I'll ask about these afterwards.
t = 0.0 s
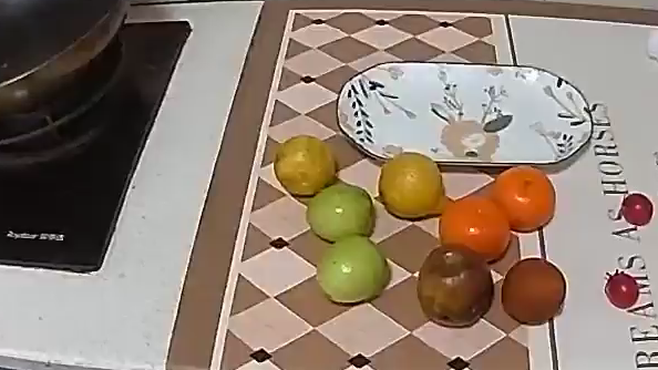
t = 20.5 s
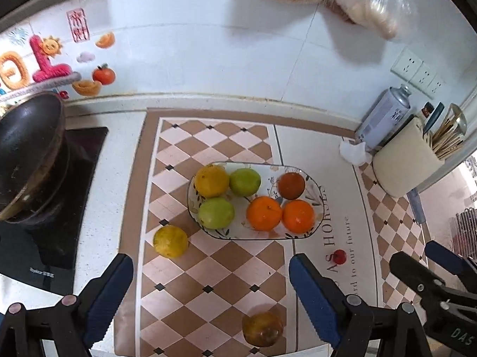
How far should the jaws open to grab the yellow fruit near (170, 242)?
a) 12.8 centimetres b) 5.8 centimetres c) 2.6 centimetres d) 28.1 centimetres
b)
